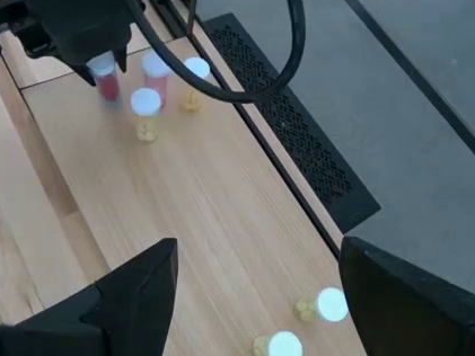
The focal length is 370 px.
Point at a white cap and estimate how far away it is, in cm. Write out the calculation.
Location: (331, 296)
Opposite edges: (332, 287), (332, 321)
Size in the image = 321 - 287 = 34 px
Real size ~ 2.7 cm
Distance = focal length * real size / size in the image = 370 * 2.7 / 34 = 29.4 cm
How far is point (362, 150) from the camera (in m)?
1.496
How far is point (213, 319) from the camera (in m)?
0.330
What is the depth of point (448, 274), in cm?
135.1
